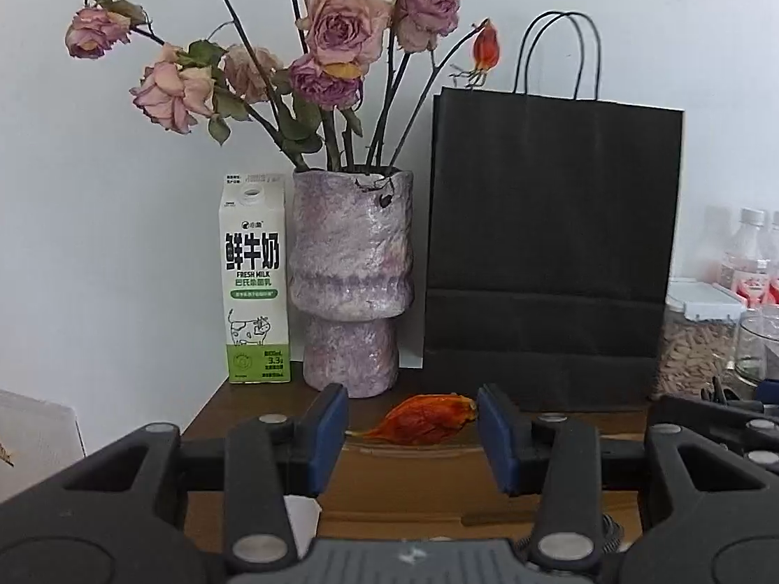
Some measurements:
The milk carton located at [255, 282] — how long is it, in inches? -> 9.3 inches
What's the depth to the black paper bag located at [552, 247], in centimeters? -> 51.6 centimeters
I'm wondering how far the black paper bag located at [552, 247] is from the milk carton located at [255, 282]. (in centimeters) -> 31.5 centimeters
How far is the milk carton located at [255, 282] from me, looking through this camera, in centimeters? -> 54.9 centimeters
